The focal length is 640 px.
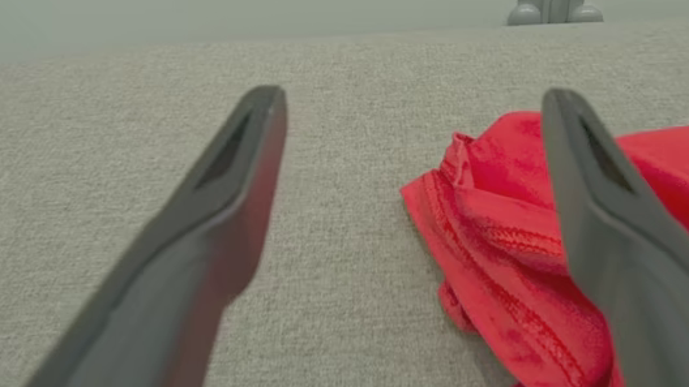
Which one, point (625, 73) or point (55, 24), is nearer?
point (625, 73)

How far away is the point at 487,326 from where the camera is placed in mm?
200

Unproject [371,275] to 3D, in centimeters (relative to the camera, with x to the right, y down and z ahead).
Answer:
(1.1, 3.0, 24.8)

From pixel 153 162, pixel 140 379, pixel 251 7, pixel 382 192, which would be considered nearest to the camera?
pixel 140 379

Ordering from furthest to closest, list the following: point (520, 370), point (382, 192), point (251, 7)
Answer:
point (251, 7) > point (382, 192) > point (520, 370)

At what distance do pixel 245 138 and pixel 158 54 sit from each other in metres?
0.354

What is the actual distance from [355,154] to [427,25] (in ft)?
1.548

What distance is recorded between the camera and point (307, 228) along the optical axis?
0.884ft

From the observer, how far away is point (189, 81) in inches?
15.02

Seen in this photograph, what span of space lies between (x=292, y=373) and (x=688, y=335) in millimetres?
169

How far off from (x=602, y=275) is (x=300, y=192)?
0.209 meters

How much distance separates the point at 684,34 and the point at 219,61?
294 millimetres

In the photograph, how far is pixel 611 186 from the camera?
0.085 metres

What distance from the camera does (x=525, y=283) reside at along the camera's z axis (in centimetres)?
19.2

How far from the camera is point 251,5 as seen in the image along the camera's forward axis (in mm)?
717

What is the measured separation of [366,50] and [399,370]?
230mm

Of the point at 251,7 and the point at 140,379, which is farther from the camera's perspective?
the point at 251,7

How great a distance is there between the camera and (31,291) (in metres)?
0.265

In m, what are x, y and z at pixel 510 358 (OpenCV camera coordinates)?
(0.048, 0.046, 0.188)

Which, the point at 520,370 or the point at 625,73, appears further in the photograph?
the point at 625,73

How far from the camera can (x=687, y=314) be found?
70mm

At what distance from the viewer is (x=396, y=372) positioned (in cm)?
22.0

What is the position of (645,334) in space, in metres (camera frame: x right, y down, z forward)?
(0.034, 0.016, 0.073)
